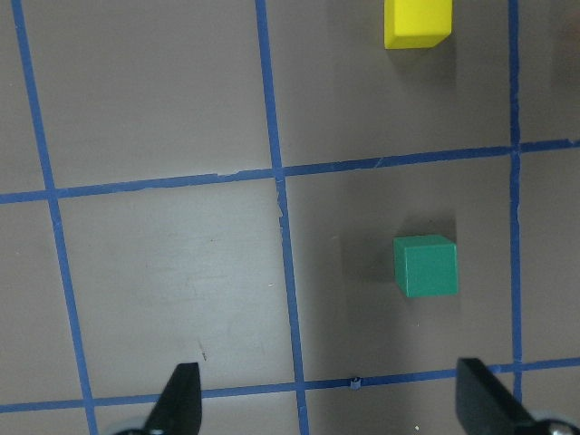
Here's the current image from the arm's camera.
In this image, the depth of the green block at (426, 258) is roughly 395 millimeters.
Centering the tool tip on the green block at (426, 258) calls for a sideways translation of 111 millimeters right.
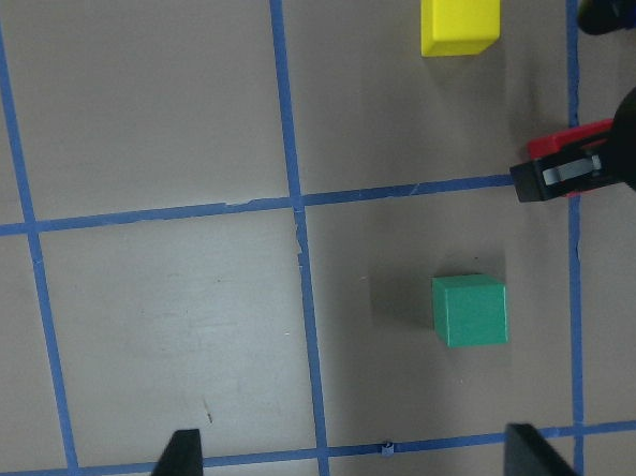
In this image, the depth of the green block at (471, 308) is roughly 398 millimeters.
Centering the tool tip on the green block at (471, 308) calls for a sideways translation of 114 millimeters right.
